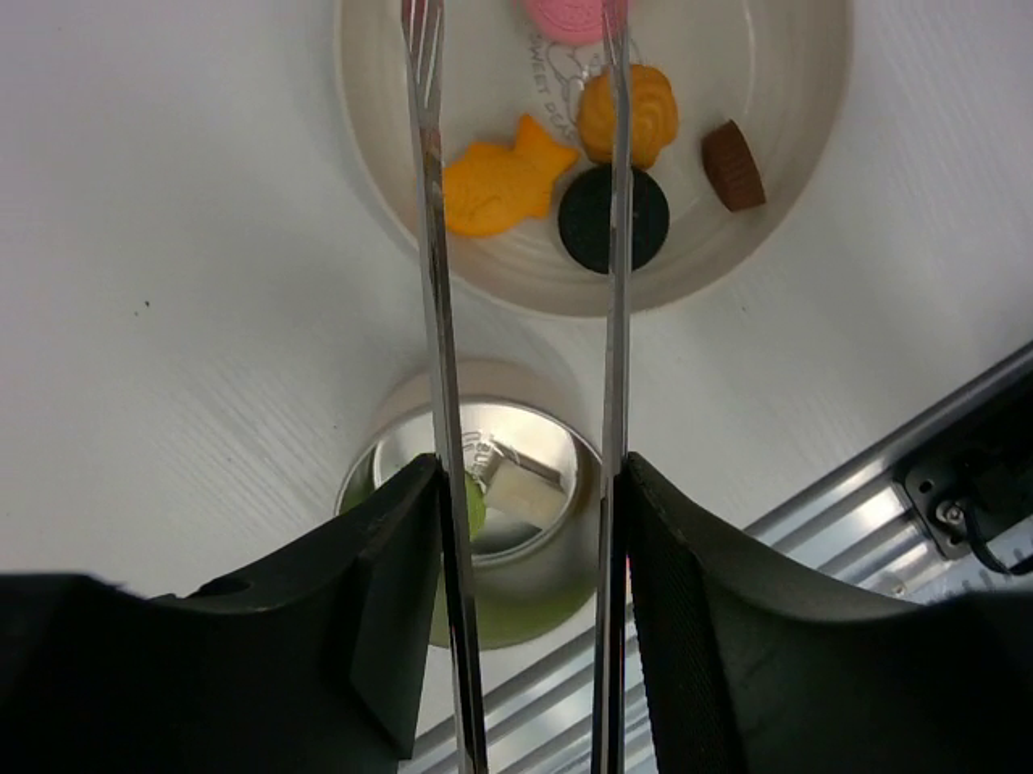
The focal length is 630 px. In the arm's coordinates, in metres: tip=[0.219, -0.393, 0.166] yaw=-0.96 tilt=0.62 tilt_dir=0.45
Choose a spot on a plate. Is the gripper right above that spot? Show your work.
Plate: pixel (759, 63)
Spot straight below the gripper: (496, 344)
Gap right in the picture ≈ 0.112 m
Gap up in the picture ≈ 0.120 m
Picture right, in the arm's axes = (cos(yaw), sin(yaw)) = (cos(-0.96), sin(-0.96)) = (0.574, -0.819)
Picture up, in the arm's axes = (-sin(yaw), cos(yaw)) = (0.819, 0.574)
Move = gap right × picture right + gap up × picture up = 0.112 × (0.574, -0.819) + 0.120 × (0.819, 0.574) = (0.163, -0.023) m
New position = tip + move = (0.219, -0.393) + (0.163, -0.023) = (0.382, -0.416) m
Distance to move = √(0.163² + (-0.023)²) = 0.165 m
Lined up (within 0.02 m)? 0.165 ≥ 0.02, so no
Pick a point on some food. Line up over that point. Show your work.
Food: pixel (496, 186)
Spot straight below the gripper: (496, 344)
Gap right in the picture ≈ 0.000 m
Gap up in the picture ≈ 0.070 m
Picture right, in the arm's axes = (cos(yaw), sin(yaw)) = (cos(-0.96), sin(-0.96)) = (0.574, -0.819)
Picture up, in the arm's axes = (-sin(yaw), cos(yaw)) = (0.819, 0.574)
Move = gap right × picture right + gap up × picture up = 0.000 × (0.574, -0.819) + 0.070 × (0.819, 0.574) = (0.057, 0.040) m
New position = tip + move = (0.219, -0.393) + (0.057, 0.040) = (0.276, -0.353) m
Distance to move = √(0.057² + 0.040²) = 0.070 m
Lined up before the move (within 0.02 m)? 0.070 ≥ 0.02, so no
